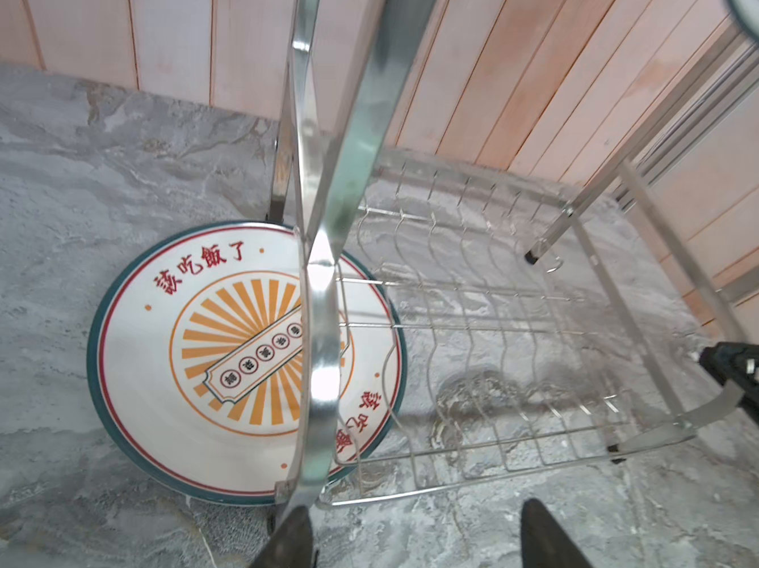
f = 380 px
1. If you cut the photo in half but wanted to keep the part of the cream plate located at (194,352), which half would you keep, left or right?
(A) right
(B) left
B
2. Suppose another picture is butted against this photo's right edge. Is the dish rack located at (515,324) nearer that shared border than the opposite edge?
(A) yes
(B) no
A
